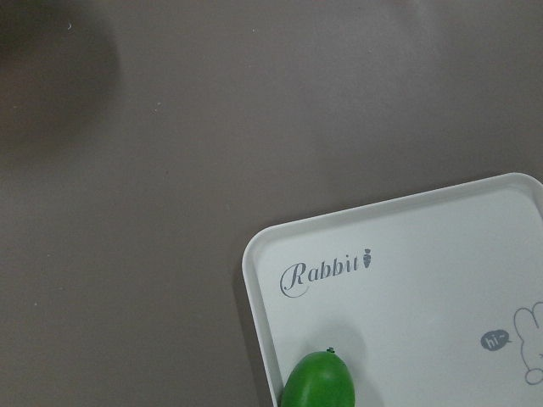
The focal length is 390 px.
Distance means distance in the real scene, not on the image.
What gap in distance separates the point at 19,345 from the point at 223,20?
0.349 meters

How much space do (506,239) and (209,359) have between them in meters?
0.293

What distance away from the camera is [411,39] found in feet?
1.404

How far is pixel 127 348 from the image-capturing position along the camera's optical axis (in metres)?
0.313

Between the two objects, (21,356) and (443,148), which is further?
(443,148)

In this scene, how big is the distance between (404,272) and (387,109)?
164 mm

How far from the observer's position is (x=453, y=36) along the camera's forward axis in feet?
1.429

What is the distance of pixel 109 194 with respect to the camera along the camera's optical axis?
34.5cm

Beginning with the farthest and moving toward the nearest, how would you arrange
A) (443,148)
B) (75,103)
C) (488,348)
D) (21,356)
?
(443,148), (75,103), (488,348), (21,356)

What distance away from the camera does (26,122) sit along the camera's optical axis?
35.4 cm

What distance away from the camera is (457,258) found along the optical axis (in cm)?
36.3

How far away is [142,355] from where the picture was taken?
313 millimetres

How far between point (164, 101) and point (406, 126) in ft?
0.787

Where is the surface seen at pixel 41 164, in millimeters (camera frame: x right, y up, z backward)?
(-202, 37, -345)

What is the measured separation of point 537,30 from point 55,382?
0.600 m

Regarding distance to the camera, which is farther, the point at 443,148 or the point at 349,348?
the point at 443,148

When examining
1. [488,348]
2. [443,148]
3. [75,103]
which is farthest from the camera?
[443,148]

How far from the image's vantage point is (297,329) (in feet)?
1.080

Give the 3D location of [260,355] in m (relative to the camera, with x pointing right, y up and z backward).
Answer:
(-0.009, -0.123, -0.323)

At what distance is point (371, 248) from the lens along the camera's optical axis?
356 millimetres

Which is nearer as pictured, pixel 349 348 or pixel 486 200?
pixel 349 348

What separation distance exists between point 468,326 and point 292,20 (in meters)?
0.345

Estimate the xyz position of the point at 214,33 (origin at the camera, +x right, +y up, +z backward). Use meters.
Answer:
(-0.059, 0.176, -0.402)
